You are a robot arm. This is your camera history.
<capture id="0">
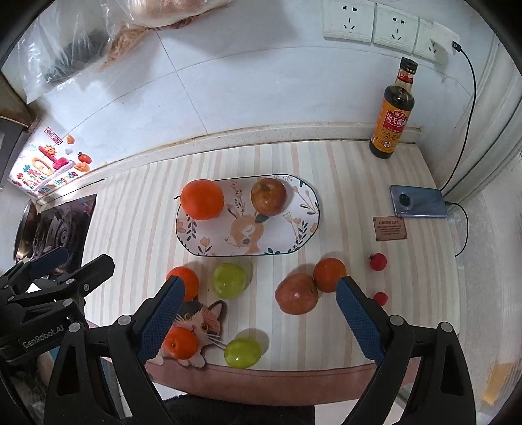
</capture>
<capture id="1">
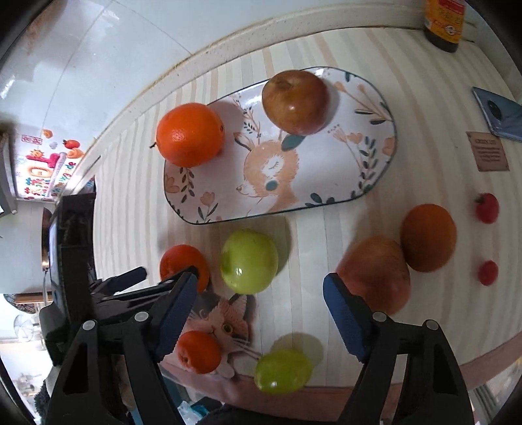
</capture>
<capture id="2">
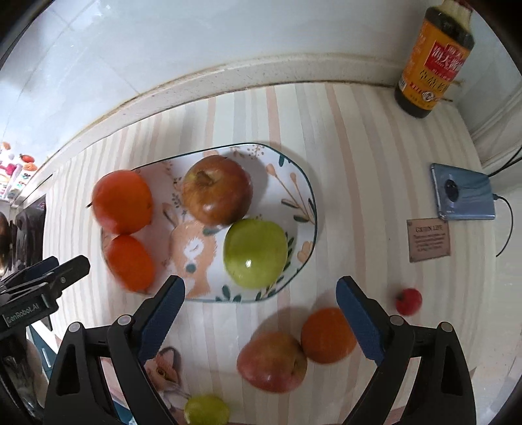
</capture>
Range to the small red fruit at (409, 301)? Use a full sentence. The z-distance from the camera to the small red fruit at (409, 301) is 15.2cm.
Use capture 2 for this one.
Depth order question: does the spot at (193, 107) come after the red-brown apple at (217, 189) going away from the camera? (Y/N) Y
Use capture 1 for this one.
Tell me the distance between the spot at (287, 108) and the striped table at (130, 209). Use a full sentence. As the crow flies, the spot at (287, 108) to the striped table at (130, 209) is 33.6cm.
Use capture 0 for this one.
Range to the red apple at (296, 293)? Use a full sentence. The depth of the red apple at (296, 293) is 27.0cm.
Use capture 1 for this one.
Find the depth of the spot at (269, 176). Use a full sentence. The spot at (269, 176) appears at a camera distance of 20.7cm.
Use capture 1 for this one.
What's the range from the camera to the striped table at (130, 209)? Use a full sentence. The z-distance from the camera to the striped table at (130, 209) is 33.2cm.
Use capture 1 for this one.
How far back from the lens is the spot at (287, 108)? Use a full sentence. The spot at (287, 108) appears at a camera distance of 14.7cm.
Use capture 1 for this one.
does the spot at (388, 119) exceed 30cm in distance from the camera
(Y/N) N
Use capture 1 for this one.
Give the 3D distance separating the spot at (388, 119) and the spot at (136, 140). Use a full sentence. The spot at (136, 140) lies at a distance from the spot at (388, 119) of about 44.1cm.
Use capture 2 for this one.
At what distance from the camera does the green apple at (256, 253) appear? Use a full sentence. Looking through the camera, the green apple at (256, 253) is about 15.1cm away.
